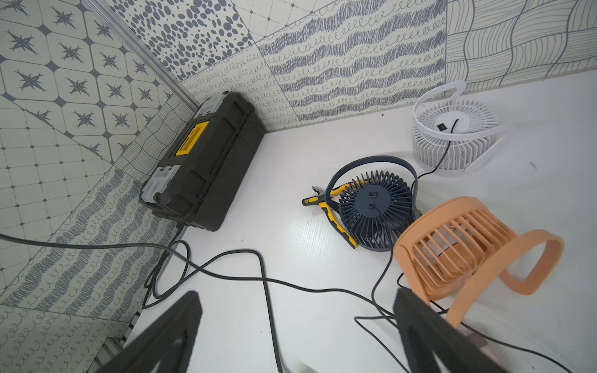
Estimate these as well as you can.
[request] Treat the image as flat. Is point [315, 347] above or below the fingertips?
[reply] In the image, point [315, 347] is below the fingertips.
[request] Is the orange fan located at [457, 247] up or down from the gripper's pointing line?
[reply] To aim directly at the orange fan located at [457, 247], the end effector must shift, in its own frame, down.
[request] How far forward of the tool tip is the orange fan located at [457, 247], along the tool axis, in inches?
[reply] The orange fan located at [457, 247] is 4.5 in ahead.
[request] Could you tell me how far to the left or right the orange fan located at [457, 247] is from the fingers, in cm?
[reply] 17.7 cm right to line up with the orange fan located at [457, 247].
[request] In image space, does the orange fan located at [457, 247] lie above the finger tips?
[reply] Yes.
